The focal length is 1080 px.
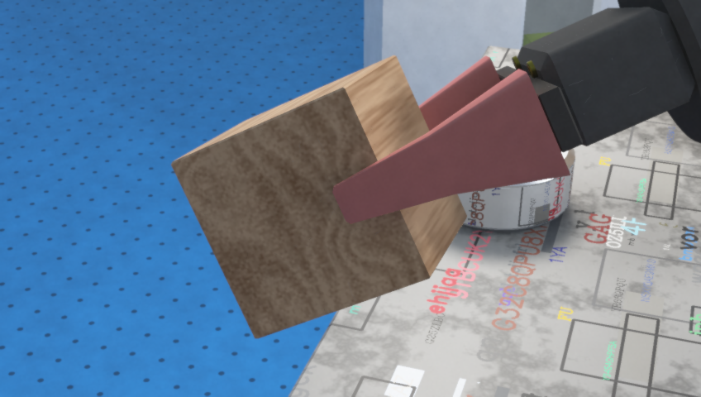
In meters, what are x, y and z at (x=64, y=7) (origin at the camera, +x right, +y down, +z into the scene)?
(-0.927, -0.617, 3.493)

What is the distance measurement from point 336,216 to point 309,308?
1.15 inches

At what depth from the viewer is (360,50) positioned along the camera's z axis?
10.475 ft

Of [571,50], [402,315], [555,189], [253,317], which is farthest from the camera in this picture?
[555,189]

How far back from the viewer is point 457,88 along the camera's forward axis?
1.162ft

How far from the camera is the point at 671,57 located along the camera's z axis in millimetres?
286

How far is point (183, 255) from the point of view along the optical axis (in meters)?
2.230

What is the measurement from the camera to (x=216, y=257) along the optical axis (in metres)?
0.310

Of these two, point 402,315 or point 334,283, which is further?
point 402,315

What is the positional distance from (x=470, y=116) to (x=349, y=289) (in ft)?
0.205

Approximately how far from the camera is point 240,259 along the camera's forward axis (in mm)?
308

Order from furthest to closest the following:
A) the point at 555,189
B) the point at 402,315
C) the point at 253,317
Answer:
the point at 555,189 → the point at 402,315 → the point at 253,317

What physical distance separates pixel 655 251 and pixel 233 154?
0.335 m

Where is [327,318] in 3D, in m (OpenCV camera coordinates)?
(-0.043, 0.226, 2.043)

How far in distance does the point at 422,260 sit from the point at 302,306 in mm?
39

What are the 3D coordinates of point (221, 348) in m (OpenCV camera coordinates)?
(-0.234, 0.273, 1.962)

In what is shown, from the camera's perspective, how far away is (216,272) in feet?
7.135

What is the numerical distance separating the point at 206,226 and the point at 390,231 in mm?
54

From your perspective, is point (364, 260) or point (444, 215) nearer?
point (364, 260)

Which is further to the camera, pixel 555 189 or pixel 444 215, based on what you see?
pixel 555 189

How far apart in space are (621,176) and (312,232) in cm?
38.2

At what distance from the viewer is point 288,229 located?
0.301 metres

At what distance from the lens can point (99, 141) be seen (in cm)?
267.2
